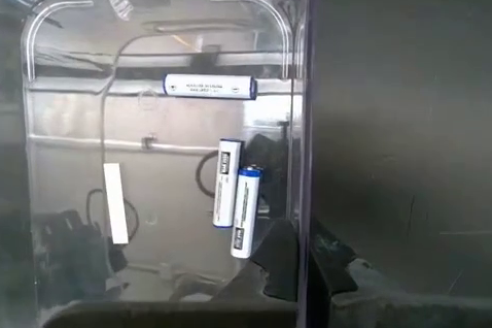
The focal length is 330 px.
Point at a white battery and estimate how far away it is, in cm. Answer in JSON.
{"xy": [249, 173], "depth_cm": 15.2}
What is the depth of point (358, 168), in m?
0.154
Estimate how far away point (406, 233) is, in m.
0.155
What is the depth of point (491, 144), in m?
0.143
